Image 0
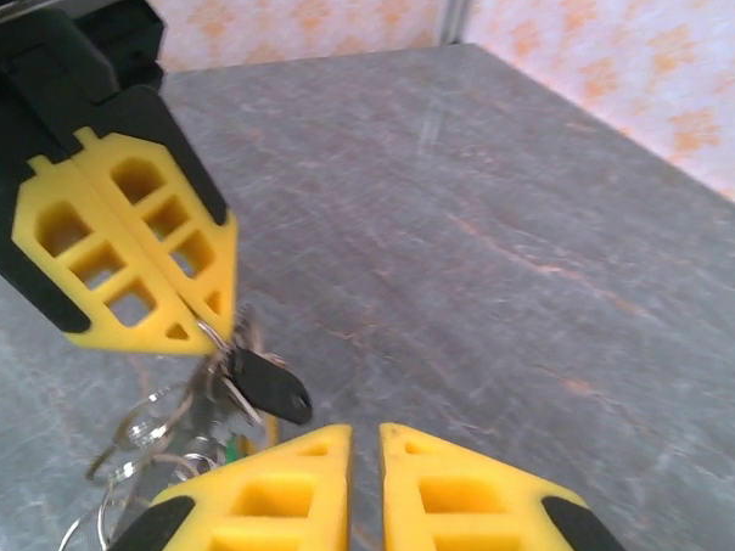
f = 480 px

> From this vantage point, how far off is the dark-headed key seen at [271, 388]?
6.3 inches
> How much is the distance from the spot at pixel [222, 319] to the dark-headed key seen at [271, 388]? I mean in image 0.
1.4 inches
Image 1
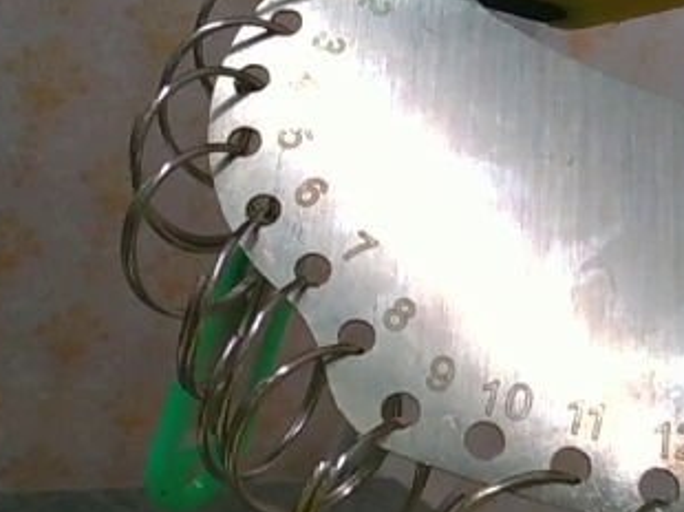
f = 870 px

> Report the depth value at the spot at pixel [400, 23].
4.3 inches
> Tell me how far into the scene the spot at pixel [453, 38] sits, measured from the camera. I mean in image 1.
4.3 inches
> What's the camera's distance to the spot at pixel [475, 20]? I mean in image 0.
30.4 inches
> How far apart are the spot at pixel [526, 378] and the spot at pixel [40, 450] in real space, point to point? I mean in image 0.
11.2 inches
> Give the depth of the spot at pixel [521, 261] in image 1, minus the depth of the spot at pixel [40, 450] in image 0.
-6.0 inches
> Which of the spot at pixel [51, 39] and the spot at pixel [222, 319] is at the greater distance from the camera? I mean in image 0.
The spot at pixel [222, 319]
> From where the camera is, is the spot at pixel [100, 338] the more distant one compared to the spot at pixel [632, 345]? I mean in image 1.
Yes
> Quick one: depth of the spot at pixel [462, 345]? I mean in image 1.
3.7 inches
